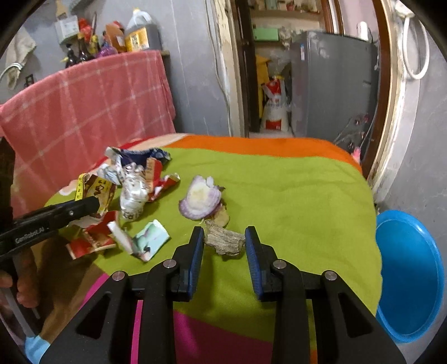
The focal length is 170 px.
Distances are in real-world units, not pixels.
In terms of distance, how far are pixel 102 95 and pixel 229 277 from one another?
1.488ft

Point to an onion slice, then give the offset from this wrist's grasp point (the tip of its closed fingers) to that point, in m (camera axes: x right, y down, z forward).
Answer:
(200, 201), offset (-0.024, -0.021, 0.047)

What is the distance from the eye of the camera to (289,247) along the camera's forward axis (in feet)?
0.39

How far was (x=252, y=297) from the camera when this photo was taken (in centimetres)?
9.5

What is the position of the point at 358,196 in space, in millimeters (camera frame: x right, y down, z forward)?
(148, 11, 142)

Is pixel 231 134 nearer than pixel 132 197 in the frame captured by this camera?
No

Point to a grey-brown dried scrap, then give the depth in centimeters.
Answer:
[223, 240], 11.2 centimeters

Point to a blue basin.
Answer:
(408, 277)

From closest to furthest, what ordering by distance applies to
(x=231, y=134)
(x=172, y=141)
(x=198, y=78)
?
(x=172, y=141) → (x=198, y=78) → (x=231, y=134)

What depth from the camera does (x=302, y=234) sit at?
0.410 feet

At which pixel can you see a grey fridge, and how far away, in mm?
(332, 83), 687 mm

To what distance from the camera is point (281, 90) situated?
1265 mm

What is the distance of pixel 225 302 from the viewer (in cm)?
9.6

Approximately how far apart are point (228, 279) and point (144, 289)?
66mm

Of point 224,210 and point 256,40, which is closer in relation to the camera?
point 224,210

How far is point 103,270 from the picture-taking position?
0.389ft

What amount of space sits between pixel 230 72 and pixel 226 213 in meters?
0.58

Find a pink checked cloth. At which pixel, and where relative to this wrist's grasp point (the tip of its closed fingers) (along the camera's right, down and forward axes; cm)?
[83, 112], offset (-30.9, -20.3, 13.3)

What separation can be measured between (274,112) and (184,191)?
4.738ft

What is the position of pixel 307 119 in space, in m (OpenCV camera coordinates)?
(0.509, -0.402, 0.873)

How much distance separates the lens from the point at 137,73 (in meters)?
0.39

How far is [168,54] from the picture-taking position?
1.650 feet
